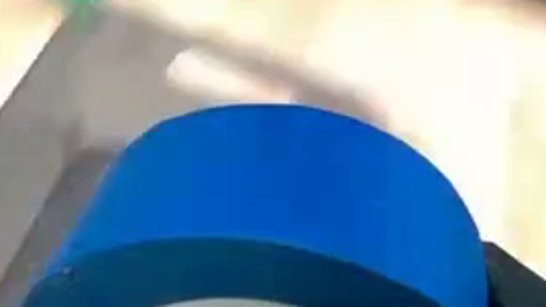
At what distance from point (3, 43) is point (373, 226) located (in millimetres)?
327

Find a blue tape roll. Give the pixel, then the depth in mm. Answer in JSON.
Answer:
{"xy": [263, 253], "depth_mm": 71}

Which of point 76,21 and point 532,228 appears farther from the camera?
point 532,228

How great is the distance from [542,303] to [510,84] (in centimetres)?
40.4

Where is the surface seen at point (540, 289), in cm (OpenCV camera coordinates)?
(3.4, 1.8, 8.1)

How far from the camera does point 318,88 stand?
0.292 metres

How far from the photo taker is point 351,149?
3.38 inches

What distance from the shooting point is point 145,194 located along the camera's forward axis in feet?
0.274

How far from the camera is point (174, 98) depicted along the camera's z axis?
0.310 m

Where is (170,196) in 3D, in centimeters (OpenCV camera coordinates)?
(-1.2, 0.5, 8.1)

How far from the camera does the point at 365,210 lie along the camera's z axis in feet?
0.252

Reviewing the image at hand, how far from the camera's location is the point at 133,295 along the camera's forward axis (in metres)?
0.078

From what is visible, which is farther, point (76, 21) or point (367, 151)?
point (76, 21)

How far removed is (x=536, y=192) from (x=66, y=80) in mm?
281

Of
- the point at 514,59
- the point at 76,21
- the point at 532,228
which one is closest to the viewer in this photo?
the point at 76,21

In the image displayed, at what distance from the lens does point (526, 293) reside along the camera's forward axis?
0.262 ft

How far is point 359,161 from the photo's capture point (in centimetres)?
8.4

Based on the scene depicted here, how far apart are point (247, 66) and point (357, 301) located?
0.745ft
